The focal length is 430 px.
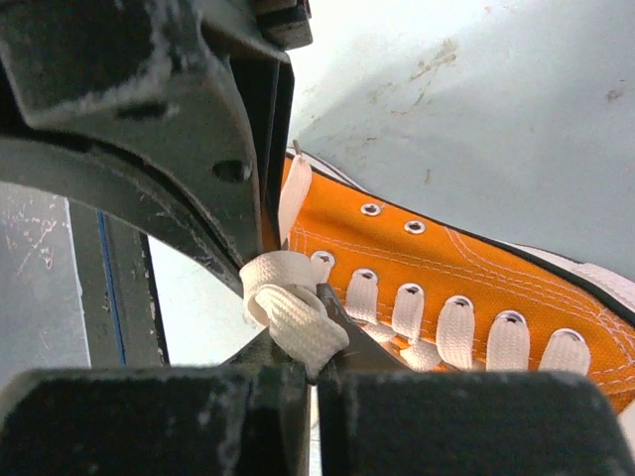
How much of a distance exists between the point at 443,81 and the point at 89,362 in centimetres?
40.6

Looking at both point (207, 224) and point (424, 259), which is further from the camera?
point (424, 259)

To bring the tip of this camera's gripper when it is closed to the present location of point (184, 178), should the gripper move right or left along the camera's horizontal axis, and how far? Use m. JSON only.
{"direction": "left", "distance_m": 0.026}

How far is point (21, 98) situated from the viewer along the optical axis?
0.165 ft

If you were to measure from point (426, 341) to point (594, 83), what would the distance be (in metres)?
0.12

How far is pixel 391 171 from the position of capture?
21.4 cm

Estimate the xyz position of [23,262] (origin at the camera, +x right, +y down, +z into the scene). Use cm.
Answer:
(-36.2, 3.0, 51.9)

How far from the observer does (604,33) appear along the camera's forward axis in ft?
0.52

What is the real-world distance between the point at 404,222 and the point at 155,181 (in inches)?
4.19

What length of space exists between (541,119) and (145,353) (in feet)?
1.09

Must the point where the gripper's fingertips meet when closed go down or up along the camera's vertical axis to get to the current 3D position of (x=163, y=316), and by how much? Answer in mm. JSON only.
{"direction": "down", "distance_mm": 45}

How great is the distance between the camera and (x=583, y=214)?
163 millimetres

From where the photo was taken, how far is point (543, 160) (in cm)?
17.2

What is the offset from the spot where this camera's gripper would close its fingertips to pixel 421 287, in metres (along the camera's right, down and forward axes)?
(0.039, 0.000, 0.006)

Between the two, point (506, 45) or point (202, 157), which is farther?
point (506, 45)

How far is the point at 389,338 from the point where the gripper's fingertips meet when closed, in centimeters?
3.2

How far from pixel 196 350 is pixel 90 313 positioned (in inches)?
6.33

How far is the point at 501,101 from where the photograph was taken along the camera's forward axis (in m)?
0.18

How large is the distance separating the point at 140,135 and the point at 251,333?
228 mm

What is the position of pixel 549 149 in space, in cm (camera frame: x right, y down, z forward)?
(9.3, -3.6, 17.1)

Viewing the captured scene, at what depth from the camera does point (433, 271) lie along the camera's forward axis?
0.16 meters

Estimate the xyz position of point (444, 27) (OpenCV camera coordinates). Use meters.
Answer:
(0.058, -0.097, 0.195)

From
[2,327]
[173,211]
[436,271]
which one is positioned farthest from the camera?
[2,327]

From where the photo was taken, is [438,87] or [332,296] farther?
[438,87]

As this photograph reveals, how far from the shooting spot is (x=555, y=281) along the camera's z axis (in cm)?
14.1

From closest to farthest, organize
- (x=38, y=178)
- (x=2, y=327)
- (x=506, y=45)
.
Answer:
(x=38, y=178) < (x=506, y=45) < (x=2, y=327)

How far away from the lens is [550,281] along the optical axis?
14.1 centimetres
